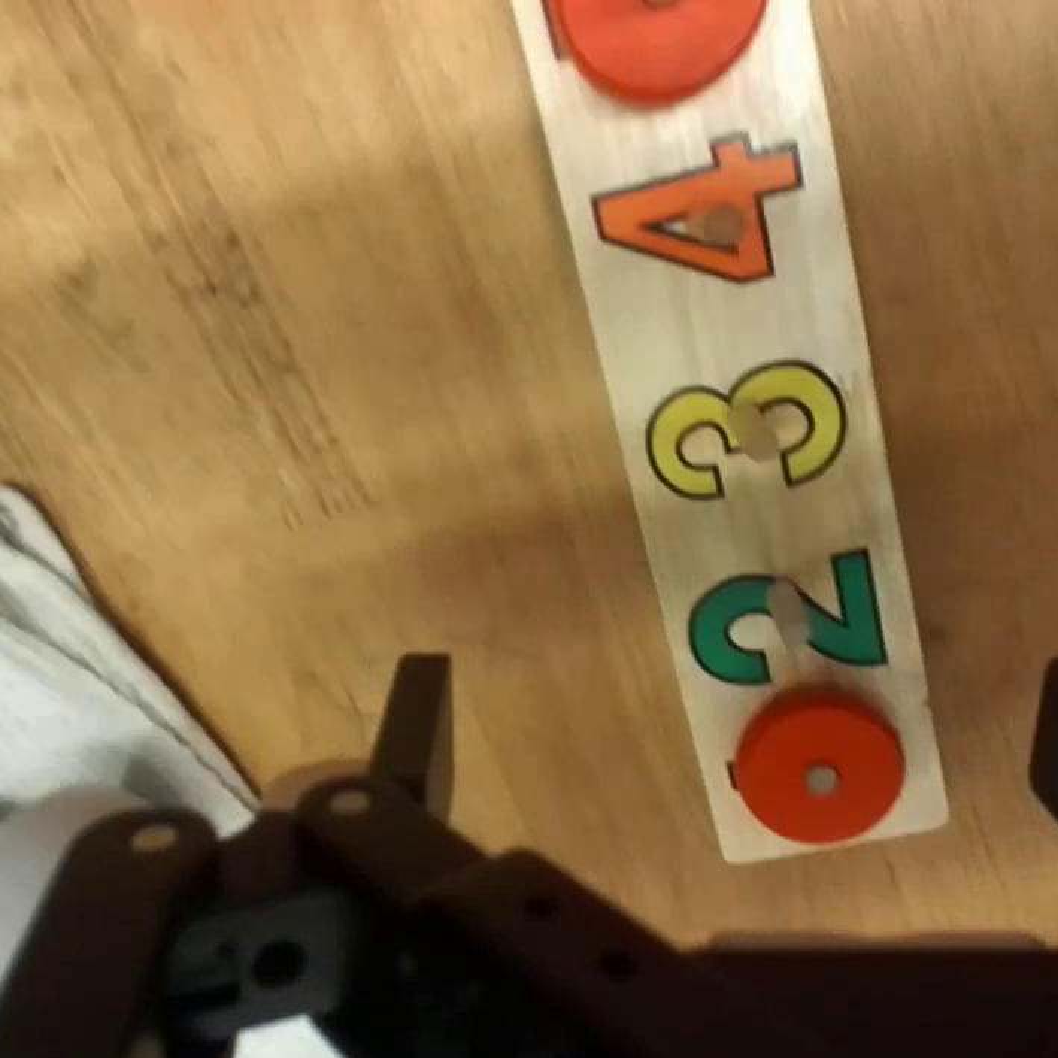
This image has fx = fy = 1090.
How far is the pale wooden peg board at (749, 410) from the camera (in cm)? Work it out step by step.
Real size ≈ 5.6 cm
Edges: (619, 437), (876, 385)
Size in pixels = √((876 − 619)² + (437 − 385)²) = 262 px
Depth = focal length × real size ÷ size in pixels = 1090 × 5.6 ÷ 262 = 23.3 cm
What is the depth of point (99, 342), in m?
0.246
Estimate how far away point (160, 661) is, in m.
0.270
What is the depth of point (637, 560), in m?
0.252
